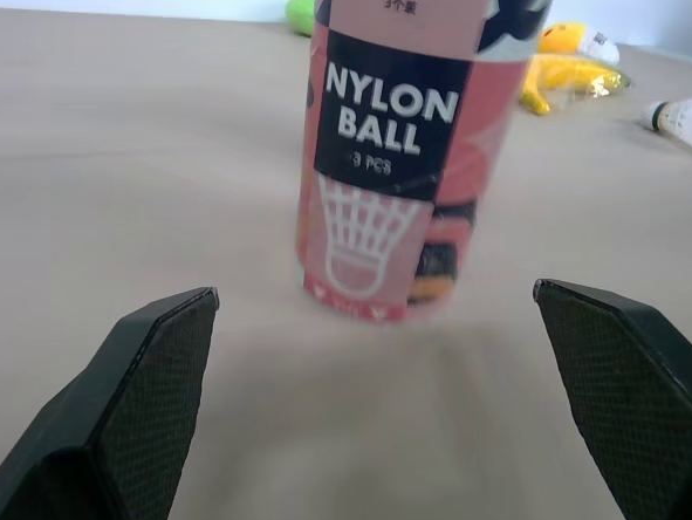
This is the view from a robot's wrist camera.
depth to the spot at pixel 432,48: 11 centimeters
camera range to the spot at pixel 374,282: 15 centimeters
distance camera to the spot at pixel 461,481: 11 centimeters
